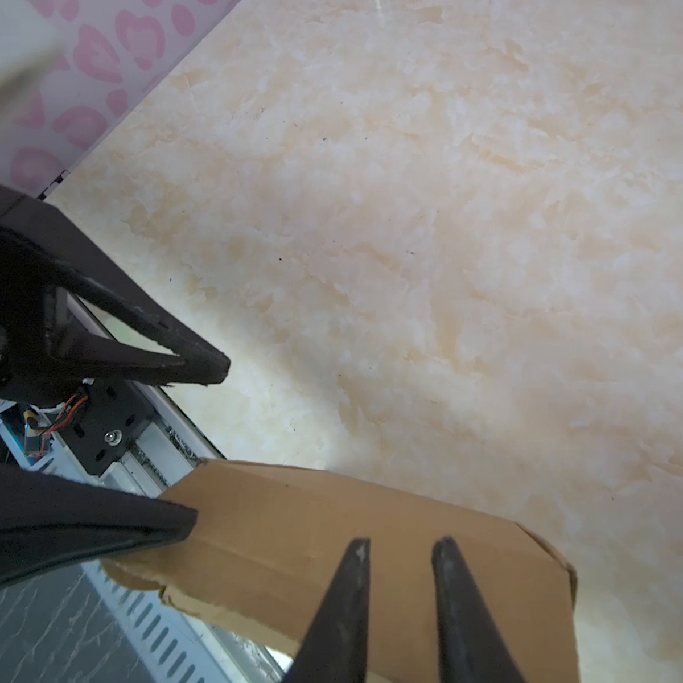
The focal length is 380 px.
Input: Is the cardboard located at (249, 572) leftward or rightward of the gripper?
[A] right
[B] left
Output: B
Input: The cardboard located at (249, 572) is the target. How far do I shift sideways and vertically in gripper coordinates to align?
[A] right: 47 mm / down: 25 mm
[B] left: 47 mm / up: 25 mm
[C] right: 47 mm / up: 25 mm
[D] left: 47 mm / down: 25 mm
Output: D
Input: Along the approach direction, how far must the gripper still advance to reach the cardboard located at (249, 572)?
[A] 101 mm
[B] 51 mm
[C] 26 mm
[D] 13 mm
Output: D
